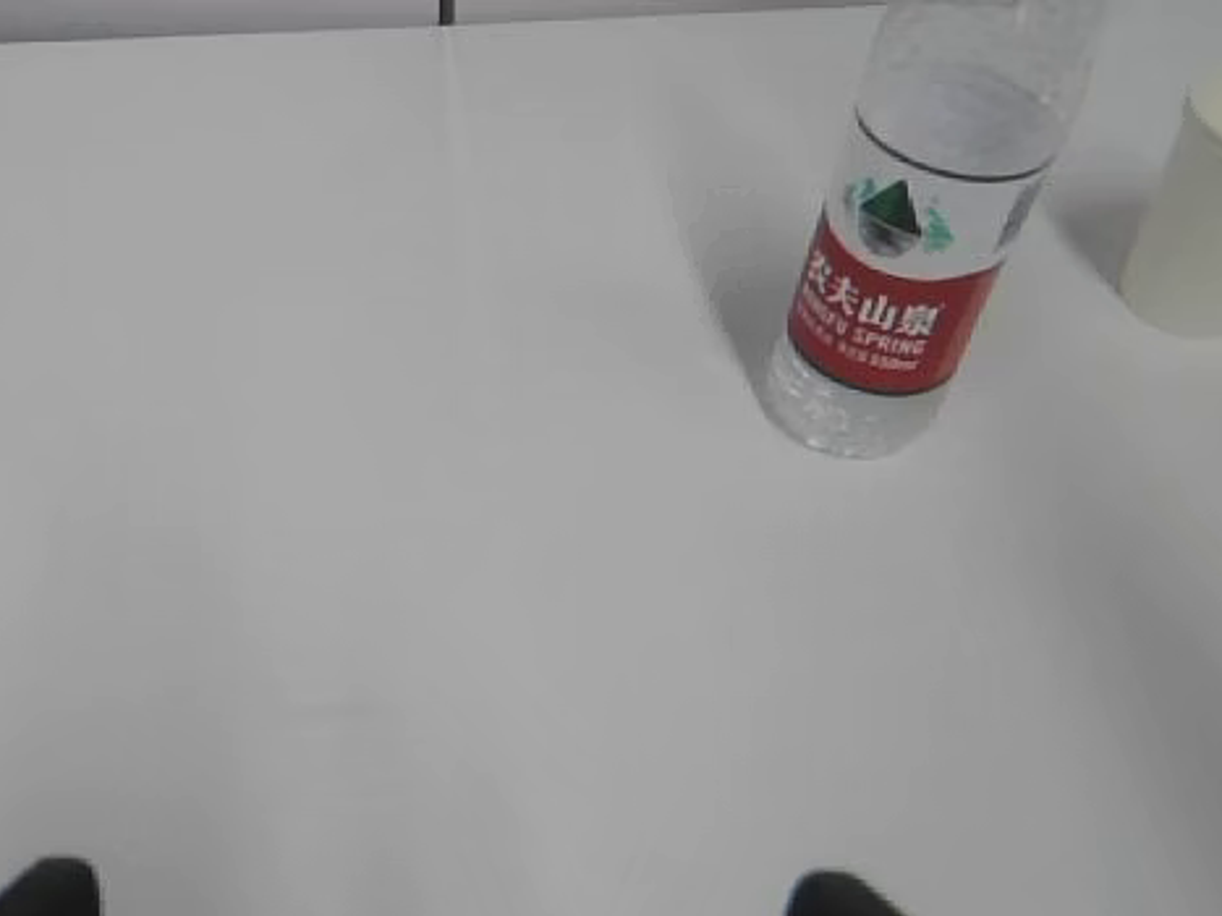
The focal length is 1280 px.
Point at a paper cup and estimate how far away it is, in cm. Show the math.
Position in the image: (1204, 213)
Edges: (1189, 92), (1189, 336)
Size in pixels = 336 - 92 = 244 px
True size: about 8.8 cm
Distance = focal length * true size / size in pixels = 1280 * 8.8 / 244 = 46.2 cm
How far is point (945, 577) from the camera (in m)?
0.426
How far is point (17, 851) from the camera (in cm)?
36.5
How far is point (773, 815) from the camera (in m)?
0.369
